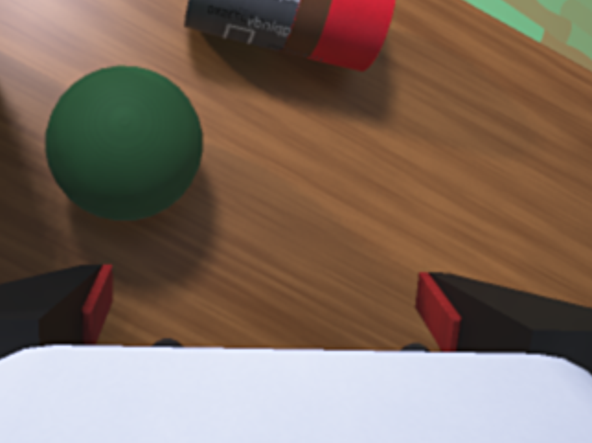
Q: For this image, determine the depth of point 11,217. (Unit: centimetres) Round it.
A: 17 centimeters.
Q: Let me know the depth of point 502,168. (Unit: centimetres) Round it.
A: About 21 centimeters.
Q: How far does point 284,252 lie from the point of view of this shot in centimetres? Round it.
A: Somewhere near 19 centimeters.
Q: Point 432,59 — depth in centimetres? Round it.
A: 21 centimeters from the camera.
